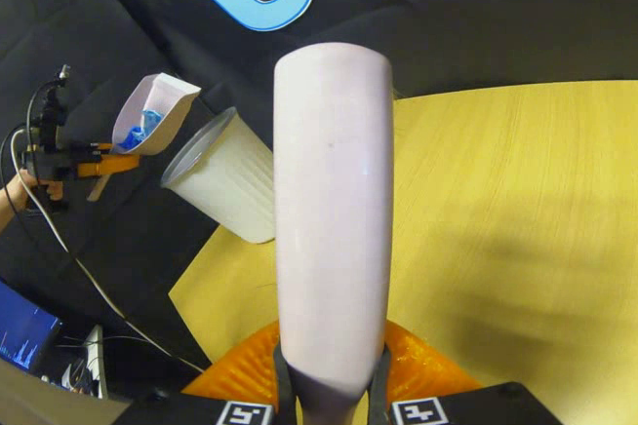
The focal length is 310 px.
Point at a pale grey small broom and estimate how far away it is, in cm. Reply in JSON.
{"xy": [334, 221], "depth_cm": 8.3}
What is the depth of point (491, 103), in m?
0.485
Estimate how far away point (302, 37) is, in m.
0.682
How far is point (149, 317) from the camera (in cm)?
117.9
